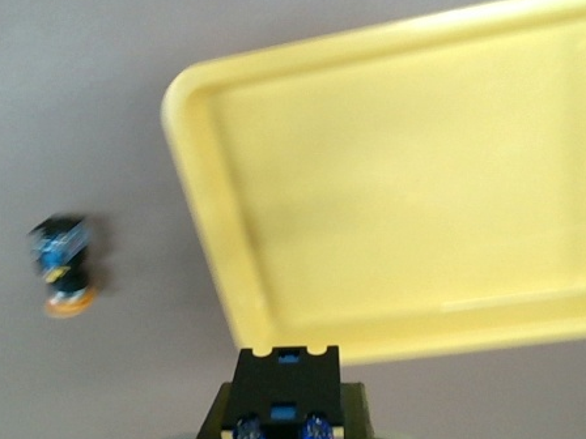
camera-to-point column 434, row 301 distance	430 millimeters
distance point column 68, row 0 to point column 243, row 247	224 millimeters
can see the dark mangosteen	nope
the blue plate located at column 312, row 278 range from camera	no blue plate in view
